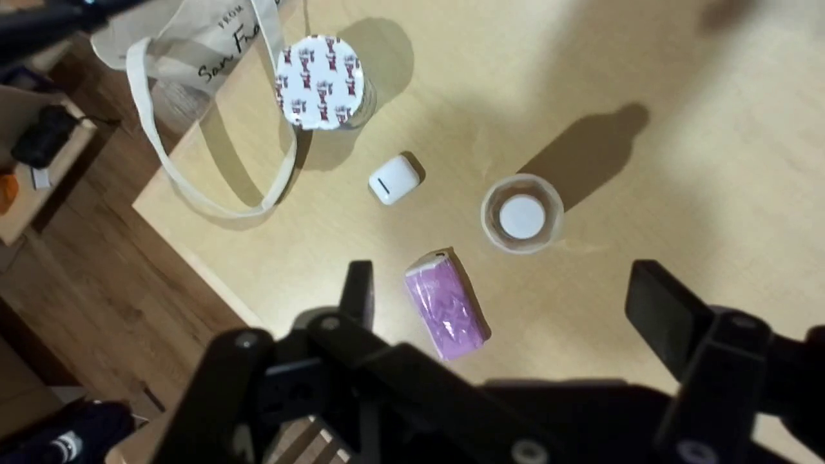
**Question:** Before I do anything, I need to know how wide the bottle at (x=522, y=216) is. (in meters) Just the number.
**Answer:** 0.065

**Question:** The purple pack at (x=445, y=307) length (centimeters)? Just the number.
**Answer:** 12.1

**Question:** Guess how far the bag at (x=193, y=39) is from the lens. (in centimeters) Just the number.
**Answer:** 58.9

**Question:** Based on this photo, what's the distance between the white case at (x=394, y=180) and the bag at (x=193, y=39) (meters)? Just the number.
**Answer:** 0.315

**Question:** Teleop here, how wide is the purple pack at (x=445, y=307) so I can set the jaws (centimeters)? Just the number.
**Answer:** 6.7

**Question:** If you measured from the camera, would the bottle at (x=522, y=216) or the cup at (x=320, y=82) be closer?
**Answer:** bottle

